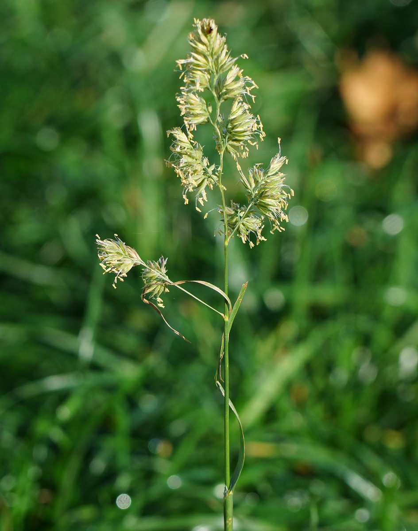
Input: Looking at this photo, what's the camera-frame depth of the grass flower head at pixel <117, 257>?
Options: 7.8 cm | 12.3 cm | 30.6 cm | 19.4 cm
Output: 19.4 cm
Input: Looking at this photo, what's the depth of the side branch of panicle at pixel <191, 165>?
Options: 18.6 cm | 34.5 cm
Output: 18.6 cm
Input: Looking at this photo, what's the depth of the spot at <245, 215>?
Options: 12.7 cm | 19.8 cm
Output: 19.8 cm
